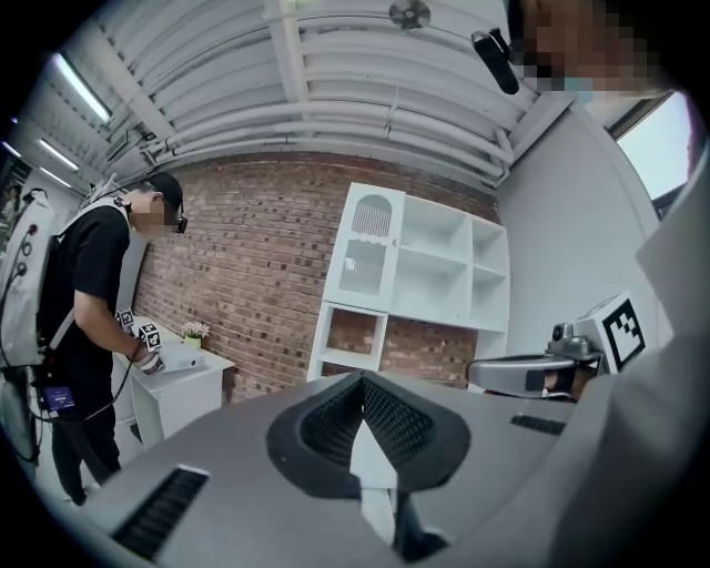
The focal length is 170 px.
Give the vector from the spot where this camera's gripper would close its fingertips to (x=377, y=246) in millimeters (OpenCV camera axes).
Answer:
(83, -220, 591)

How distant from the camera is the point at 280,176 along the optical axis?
107.0 centimetres

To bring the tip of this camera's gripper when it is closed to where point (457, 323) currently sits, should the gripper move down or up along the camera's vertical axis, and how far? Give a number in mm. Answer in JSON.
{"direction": "down", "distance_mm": 116}

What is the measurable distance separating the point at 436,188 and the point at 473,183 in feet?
1.28

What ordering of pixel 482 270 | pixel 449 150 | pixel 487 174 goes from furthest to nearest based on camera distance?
pixel 487 174
pixel 449 150
pixel 482 270

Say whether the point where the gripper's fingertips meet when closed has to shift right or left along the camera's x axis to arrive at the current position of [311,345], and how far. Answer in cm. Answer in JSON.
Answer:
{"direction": "left", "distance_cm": 26.3}

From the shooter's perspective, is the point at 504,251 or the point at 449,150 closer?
the point at 504,251

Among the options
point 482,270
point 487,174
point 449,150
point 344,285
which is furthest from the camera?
point 487,174

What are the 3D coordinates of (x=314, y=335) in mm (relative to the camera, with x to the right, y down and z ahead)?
(-236, 281, 908)

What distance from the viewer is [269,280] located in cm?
94.6

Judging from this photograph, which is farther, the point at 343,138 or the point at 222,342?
the point at 343,138

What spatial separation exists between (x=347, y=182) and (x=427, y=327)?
3.627ft

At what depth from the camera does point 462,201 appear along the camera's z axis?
1089 mm

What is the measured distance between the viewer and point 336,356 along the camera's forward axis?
697 mm

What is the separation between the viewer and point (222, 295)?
914 millimetres

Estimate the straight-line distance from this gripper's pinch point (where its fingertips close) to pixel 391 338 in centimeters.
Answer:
87.5

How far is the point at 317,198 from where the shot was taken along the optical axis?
104.5 cm

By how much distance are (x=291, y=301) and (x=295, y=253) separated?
0.954 feet

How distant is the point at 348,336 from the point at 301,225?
29.31 inches

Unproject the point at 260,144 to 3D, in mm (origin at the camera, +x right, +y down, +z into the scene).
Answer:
(-814, -1196, 1050)

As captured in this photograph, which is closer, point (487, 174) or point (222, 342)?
point (222, 342)

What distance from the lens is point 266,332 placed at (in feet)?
2.93

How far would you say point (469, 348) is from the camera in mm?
932

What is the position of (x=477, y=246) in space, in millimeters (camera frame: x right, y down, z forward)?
(803, -259, 957)

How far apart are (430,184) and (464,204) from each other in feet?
0.98

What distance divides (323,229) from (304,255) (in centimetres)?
20.6

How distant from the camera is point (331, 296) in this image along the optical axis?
660mm
